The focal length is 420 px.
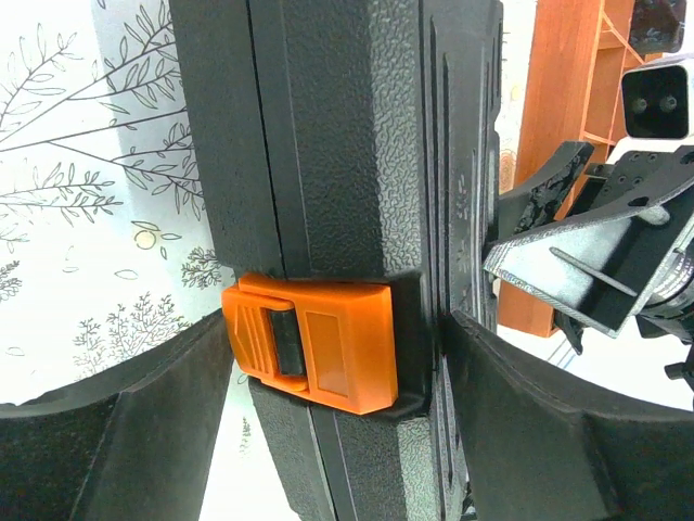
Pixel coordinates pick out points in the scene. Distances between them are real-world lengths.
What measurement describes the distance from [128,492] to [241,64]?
9.8 cm

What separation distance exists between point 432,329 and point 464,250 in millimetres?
51

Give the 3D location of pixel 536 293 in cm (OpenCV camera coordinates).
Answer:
(9.1, 1.3, 20.6)

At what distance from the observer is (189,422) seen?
0.103 m

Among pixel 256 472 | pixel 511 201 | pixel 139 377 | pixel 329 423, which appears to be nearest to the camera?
pixel 139 377

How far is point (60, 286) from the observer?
13.7 centimetres

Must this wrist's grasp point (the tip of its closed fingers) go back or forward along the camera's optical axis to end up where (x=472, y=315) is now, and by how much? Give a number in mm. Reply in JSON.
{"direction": "forward", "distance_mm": 37}

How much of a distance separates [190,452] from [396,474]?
58 mm

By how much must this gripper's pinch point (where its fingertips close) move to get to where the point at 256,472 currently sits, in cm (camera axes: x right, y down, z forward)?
(-4.4, 8.8, 6.7)

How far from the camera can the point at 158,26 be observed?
5.60 inches

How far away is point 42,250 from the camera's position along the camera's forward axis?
0.131 meters

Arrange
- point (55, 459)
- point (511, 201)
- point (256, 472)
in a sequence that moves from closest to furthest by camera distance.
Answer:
1. point (55, 459)
2. point (256, 472)
3. point (511, 201)

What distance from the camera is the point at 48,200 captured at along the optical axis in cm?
13.0

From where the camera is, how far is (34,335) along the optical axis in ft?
0.440

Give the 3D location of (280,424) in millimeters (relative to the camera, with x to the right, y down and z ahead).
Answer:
(-23, 53, 141)

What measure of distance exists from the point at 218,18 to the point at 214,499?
7.89 inches

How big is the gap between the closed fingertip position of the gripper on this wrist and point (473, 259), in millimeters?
65

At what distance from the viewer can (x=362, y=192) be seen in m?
0.101

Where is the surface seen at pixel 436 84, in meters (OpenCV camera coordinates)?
(0.022, -0.047, 0.108)

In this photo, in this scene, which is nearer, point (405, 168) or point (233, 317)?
point (405, 168)

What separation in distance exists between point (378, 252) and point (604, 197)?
0.202 metres

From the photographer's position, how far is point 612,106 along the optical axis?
384 mm

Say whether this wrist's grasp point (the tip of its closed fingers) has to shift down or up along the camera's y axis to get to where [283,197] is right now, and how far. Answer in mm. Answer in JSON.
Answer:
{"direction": "up", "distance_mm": 37}

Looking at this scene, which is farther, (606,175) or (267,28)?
(606,175)

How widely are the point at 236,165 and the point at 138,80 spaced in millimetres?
58

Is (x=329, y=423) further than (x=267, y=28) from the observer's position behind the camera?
Yes

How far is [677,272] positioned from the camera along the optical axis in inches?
9.18
